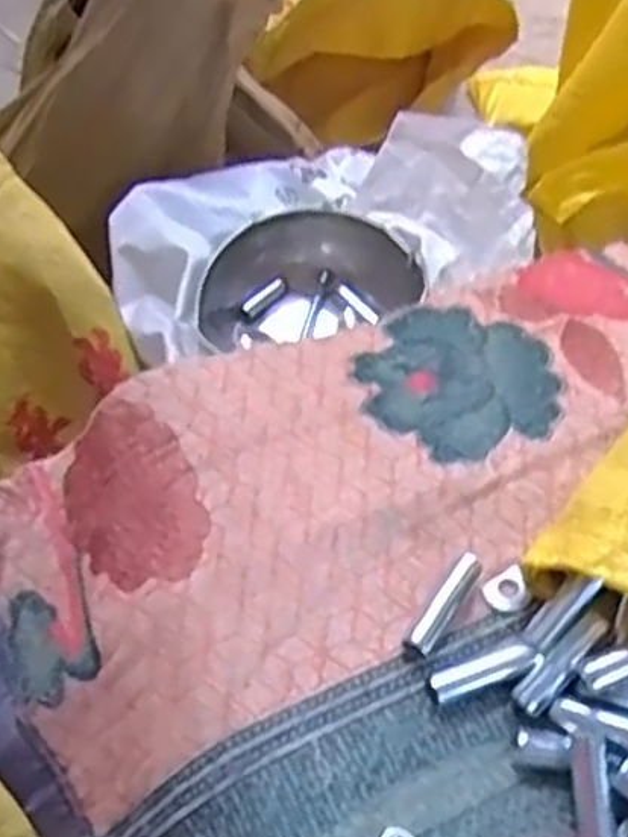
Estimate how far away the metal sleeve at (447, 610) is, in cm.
37.1
